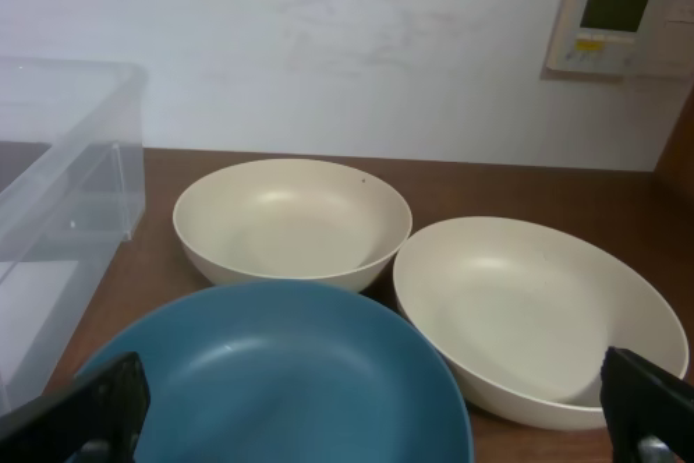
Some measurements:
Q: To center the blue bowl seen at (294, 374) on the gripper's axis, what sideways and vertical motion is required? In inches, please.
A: 1.8 in left, 5.7 in down
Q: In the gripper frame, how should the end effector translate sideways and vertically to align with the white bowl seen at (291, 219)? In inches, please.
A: 3.0 in left, 5.1 in down
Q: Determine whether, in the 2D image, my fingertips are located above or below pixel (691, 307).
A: below
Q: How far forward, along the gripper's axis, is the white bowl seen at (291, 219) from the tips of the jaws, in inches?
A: around 13.5 in
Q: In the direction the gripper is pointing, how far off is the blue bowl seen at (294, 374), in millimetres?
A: around 147 mm
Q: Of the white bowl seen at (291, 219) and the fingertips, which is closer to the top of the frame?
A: the white bowl seen at (291, 219)
